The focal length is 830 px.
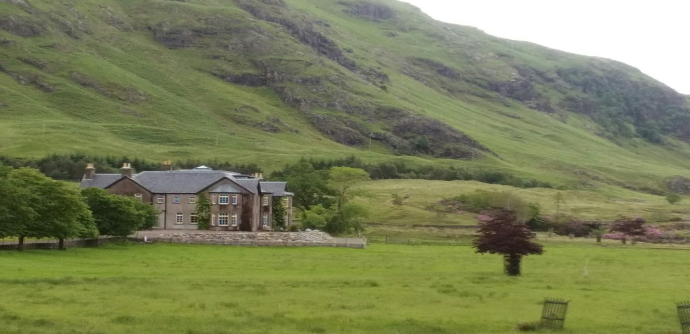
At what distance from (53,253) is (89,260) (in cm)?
639

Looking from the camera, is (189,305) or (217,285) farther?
(217,285)

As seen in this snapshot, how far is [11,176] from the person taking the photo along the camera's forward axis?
72812 millimetres

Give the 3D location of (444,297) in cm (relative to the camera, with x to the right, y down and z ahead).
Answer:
(506, 665, 4216)

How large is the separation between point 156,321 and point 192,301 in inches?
205

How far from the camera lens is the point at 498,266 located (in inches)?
2506

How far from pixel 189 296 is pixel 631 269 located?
3601 centimetres

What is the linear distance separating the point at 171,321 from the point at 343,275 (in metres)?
20.6

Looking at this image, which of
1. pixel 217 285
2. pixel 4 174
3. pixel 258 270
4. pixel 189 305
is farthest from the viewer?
pixel 4 174

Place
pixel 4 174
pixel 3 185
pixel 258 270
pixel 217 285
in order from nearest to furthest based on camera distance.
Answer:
pixel 217 285
pixel 258 270
pixel 3 185
pixel 4 174

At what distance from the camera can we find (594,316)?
3722 centimetres

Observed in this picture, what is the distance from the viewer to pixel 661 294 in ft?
148

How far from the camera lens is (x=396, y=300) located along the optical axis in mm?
40844

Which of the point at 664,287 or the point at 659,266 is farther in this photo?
the point at 659,266

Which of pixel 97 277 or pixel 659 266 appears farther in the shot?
pixel 659 266

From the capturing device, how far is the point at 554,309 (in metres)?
35.2

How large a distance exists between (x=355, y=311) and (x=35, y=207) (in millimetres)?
41535

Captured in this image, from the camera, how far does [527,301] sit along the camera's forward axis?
41719 mm

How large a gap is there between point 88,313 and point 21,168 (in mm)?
45337

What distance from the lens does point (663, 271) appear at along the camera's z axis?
60625 millimetres

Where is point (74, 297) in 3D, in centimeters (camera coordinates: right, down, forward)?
(-1253, 605, 3834)

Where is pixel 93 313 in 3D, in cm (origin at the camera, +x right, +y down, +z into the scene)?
(-1042, 608, 3434)

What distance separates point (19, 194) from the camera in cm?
6662
